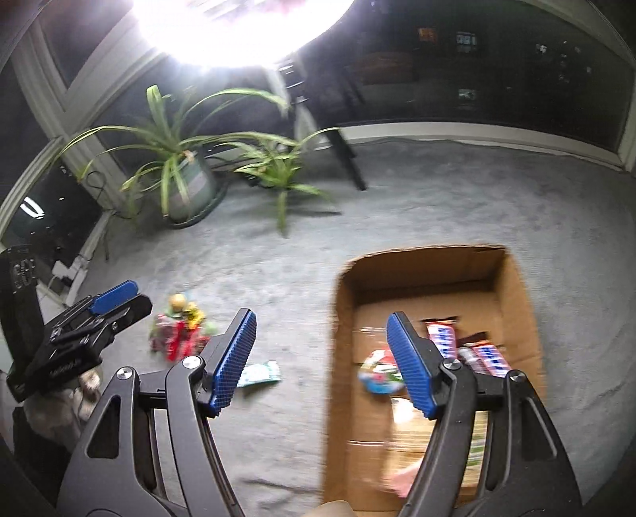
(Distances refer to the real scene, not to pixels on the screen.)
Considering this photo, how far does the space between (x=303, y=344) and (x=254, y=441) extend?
0.125m

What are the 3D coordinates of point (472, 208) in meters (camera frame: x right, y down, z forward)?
(0.212, -0.060, 0.289)

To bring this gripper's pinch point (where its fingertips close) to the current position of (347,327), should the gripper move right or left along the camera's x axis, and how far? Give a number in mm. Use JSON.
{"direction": "right", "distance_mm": 25}

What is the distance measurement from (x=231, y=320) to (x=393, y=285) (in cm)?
20.1

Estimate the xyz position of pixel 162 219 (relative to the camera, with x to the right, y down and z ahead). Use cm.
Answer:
(-36.4, -7.5, 48.2)

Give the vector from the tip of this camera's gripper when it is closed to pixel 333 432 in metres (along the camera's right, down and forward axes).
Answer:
(0.010, 0.100, 0.020)

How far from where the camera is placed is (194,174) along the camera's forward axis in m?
0.380

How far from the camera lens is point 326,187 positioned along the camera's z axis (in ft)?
1.259

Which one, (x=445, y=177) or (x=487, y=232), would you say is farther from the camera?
(x=445, y=177)

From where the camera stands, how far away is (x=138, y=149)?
1.776 feet

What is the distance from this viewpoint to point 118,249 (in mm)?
488

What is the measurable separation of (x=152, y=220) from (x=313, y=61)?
0.505 meters

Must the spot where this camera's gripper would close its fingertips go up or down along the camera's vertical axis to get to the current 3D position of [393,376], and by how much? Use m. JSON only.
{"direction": "down", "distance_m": 0.070}

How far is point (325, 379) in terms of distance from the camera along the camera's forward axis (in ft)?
0.726

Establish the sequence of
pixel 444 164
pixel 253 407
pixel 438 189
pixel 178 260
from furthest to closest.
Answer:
pixel 178 260, pixel 444 164, pixel 438 189, pixel 253 407

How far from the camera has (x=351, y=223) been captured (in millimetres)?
327

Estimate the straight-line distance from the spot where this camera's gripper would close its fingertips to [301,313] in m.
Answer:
0.148

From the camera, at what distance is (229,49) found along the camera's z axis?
0.642 feet

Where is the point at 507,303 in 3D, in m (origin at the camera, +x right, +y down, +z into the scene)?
(0.183, 0.050, 0.183)

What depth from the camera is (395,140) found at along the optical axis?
0.412 metres

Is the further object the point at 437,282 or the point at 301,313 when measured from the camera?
the point at 301,313

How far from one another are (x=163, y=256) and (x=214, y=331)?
0.223 metres

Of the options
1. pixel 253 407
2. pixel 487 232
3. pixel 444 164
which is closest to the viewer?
pixel 253 407

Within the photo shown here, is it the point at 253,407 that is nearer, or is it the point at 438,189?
the point at 253,407

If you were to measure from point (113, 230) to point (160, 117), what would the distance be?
508mm

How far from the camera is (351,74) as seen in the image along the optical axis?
356 millimetres

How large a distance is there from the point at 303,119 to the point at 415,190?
0.189 m
